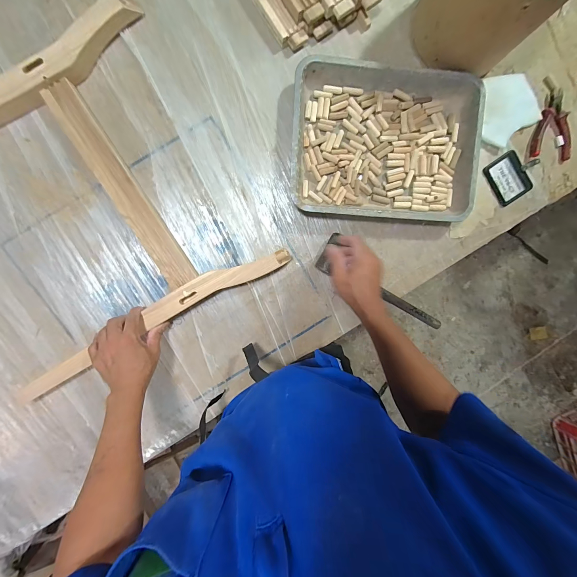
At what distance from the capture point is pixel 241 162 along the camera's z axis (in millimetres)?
552

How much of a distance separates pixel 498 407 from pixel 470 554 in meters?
1.82

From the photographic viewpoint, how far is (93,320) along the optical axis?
1.836 ft

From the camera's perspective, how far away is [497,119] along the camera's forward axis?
0.58 meters

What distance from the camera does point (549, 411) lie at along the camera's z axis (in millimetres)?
1522

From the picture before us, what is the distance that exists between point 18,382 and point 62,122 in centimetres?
53.5

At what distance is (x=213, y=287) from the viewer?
53.8 centimetres

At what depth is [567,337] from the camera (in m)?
1.50

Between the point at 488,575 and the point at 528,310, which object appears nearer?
the point at 488,575

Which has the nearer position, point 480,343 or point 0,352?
point 0,352

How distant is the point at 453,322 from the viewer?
56.66 inches

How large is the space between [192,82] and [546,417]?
226.0 cm

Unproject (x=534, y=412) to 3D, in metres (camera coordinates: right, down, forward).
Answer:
(1.401, 0.707, 1.519)

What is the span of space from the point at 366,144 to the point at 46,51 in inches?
24.09

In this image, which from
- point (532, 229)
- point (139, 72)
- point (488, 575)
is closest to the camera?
point (488, 575)

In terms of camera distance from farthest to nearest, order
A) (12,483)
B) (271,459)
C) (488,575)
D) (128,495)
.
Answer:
(12,483), (128,495), (271,459), (488,575)

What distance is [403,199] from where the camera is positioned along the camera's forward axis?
1.911 feet

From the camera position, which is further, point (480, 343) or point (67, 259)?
point (480, 343)

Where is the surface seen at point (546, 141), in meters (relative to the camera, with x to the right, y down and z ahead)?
(0.587, -0.335, 0.605)

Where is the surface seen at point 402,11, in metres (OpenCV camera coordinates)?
(0.230, -0.561, 0.540)

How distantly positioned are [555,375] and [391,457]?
6.553ft

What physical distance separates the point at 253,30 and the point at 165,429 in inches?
33.81

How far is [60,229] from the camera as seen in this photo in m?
0.54
